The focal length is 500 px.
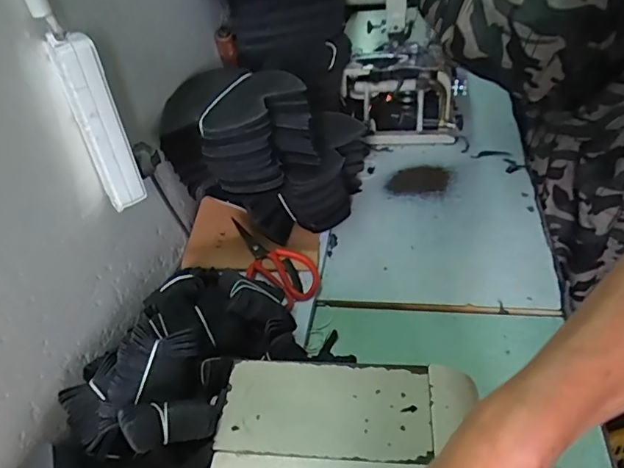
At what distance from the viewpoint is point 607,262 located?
840mm

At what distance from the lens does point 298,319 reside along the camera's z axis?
0.665 meters

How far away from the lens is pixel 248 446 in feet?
1.322

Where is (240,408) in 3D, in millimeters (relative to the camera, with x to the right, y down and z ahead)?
(-62, 152, 429)

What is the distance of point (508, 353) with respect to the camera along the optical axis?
1.968ft

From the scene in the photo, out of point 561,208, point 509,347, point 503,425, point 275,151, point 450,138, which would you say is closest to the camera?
point 503,425

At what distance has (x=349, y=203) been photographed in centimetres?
81.4

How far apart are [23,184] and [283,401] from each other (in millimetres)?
304

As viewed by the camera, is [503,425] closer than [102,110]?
Yes

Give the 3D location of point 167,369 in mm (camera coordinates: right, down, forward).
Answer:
(-137, 129, 465)

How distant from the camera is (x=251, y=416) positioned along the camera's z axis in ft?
1.387

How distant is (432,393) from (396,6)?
27.79 inches

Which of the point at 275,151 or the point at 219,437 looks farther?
the point at 275,151

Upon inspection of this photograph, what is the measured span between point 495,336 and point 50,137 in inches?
21.45

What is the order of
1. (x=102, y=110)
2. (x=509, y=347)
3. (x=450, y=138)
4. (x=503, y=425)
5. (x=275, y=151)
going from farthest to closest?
1. (x=450, y=138)
2. (x=275, y=151)
3. (x=509, y=347)
4. (x=102, y=110)
5. (x=503, y=425)

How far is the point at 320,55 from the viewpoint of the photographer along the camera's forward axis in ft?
2.777

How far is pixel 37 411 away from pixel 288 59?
62.8 cm

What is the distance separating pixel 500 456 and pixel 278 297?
41.2 cm

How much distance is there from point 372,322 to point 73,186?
0.391m

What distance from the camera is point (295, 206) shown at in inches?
29.67

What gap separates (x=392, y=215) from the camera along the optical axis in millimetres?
793

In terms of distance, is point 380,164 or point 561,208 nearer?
point 561,208

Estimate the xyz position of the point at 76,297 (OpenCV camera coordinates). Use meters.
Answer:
(-0.249, 0.067, 0.516)
